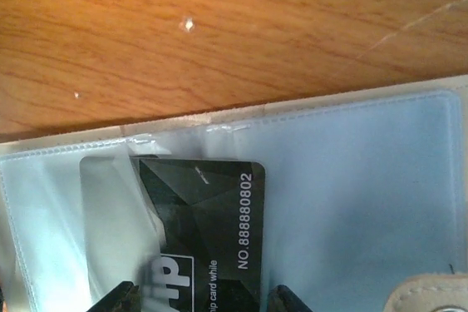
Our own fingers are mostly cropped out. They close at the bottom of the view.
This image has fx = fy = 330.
By how much should the gripper move forward to bring its tips level with the black VIP card at 206,200 in inches?
0.3

Tell me the end-effector-frame translation to the card holder at 365,215. Use inches.
1.6 to the right, 1.1 up, 0.1 forward

need to line up on the black VIP card at 206,200, how much each way
Use inches.
0.0 to the left, 1.1 up

